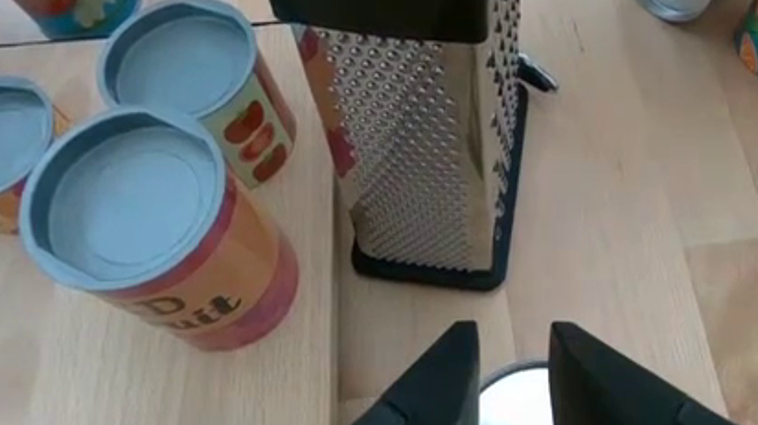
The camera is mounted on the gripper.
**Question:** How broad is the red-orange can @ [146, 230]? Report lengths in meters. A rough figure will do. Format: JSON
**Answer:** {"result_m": 0.06}

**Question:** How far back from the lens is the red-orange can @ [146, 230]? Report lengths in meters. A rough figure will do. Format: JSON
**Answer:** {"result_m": 0.19}

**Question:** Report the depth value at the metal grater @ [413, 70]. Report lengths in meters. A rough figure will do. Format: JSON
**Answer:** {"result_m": 0.16}

